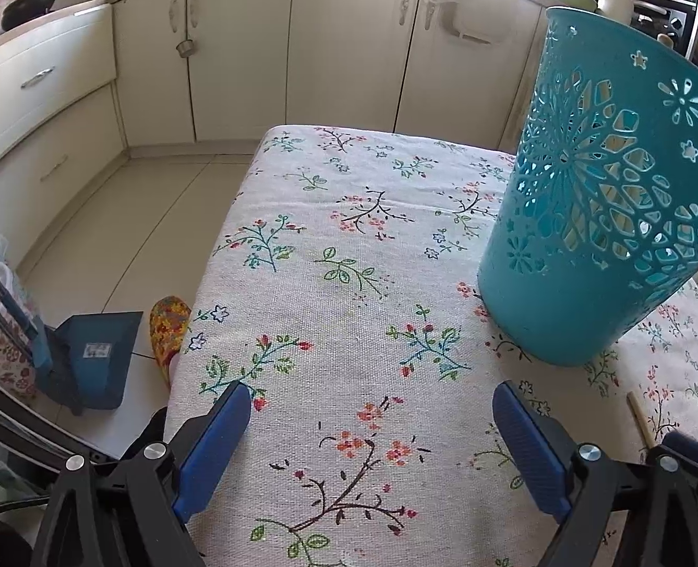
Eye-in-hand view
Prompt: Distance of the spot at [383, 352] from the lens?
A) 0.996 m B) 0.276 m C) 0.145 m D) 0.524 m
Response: C

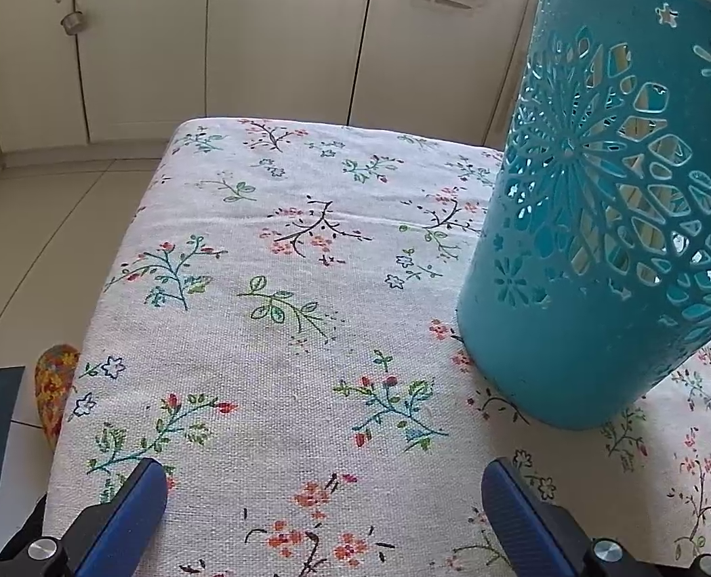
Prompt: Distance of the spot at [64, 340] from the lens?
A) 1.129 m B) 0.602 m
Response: B

